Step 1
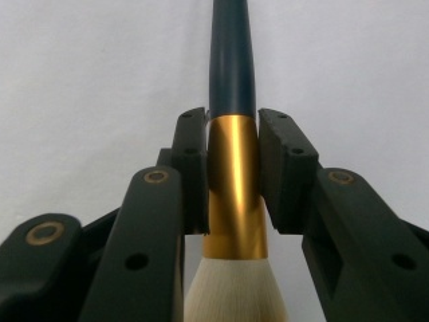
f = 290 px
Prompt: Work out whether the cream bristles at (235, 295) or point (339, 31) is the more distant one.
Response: point (339, 31)

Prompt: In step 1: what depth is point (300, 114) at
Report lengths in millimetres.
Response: 144 mm

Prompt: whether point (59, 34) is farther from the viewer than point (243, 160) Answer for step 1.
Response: yep

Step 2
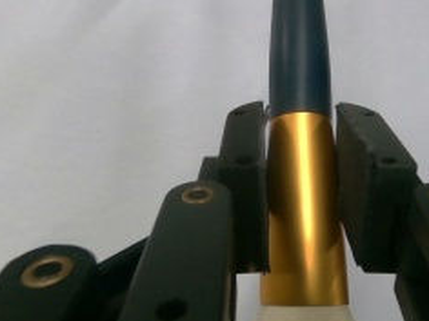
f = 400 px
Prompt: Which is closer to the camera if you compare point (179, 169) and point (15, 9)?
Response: point (179, 169)

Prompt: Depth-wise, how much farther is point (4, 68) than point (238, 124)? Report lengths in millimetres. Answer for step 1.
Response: 40 mm

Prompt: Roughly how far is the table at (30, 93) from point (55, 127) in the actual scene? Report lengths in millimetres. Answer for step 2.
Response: 23 mm

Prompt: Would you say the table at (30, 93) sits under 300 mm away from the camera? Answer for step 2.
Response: yep

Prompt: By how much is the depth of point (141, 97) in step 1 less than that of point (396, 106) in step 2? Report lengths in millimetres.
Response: 55 mm

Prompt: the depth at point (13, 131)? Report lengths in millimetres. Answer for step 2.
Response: 199 mm

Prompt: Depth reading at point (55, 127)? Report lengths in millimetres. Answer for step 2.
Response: 199 mm

